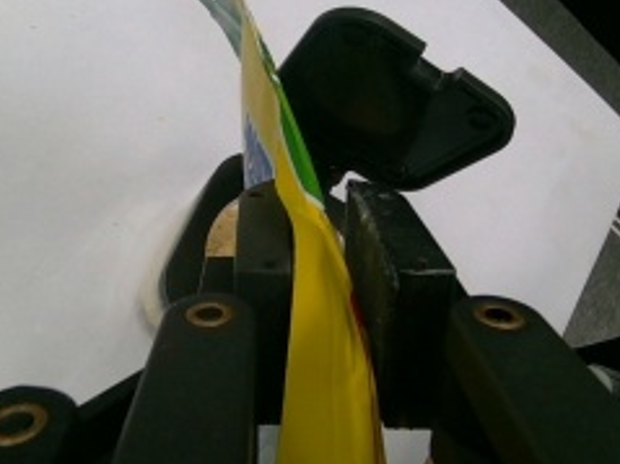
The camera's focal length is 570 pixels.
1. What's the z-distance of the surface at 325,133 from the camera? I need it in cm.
around 21.5 centimeters
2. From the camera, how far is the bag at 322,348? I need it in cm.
around 8.3 centimeters
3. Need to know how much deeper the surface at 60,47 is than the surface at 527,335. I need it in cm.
around 20.8 centimeters
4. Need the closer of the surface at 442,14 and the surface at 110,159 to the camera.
the surface at 110,159
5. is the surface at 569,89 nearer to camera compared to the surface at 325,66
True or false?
false
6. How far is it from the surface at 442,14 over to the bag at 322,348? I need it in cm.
around 37.2 centimeters
